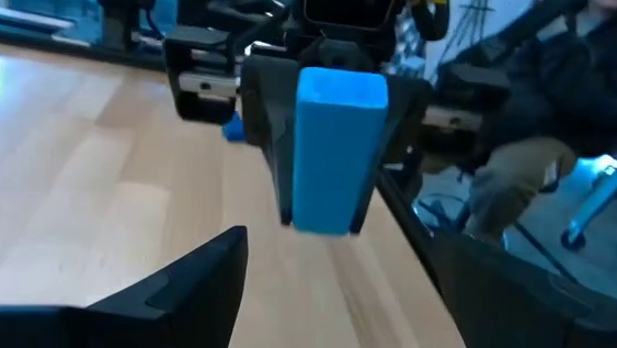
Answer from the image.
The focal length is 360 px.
The spot at 221,324 and the spot at 409,266: how much farther off is the second one? Reply in plain English.
Answer:
I'd say 0.242 metres.
Let me know the depth of the spot at 183,220. Reply in plain English.
Answer:
Its depth is about 0.294 metres.
I'm trying to figure out if the spot at 218,24 or the spot at 312,276 is closer to the camera. Which? Reply in plain English.
Answer:
The spot at 312,276, I think.
Which lies at the greater depth: the spot at 162,224 or the spot at 272,83? Reply in plain English.
Answer:
The spot at 162,224 is further.
